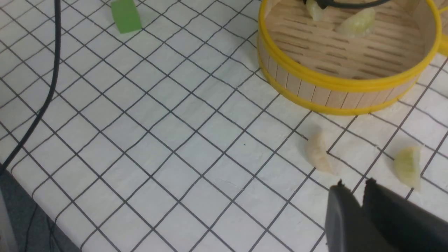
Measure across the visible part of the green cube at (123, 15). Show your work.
Real size ~ 3.9 cm
Edge pixels: (113, 18), (138, 12)
Apparent size = sqrt((138 - 113)**2 + (18 - 12)**2) = 26 px
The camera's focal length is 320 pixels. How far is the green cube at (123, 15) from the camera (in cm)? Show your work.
Distance from the camera = focal length * real size / apparent size = 320 * 3.9 / 26 = 48.0 cm
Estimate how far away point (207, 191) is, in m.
0.375
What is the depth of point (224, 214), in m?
0.361
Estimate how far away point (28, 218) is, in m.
1.216
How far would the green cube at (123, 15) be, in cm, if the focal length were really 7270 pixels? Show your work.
Distance from the camera = focal length * real size / apparent size = 7270 * 3.9 / 26 = 1090.5 cm
